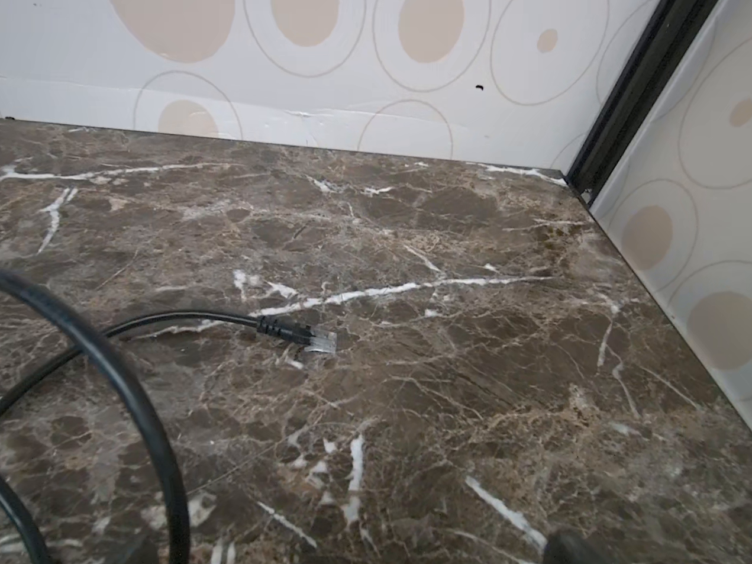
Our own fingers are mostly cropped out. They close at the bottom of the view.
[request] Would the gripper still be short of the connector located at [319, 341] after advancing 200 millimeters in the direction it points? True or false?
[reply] false
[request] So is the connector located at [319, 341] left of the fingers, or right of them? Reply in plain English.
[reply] Aligning the TCP with the connector located at [319, 341] requires a shift to the left.
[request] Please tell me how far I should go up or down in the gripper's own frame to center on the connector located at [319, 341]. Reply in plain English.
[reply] The TCP, moving up or down in the tool frame to center on the connector located at [319, 341], needs to go 24 millimeters down.
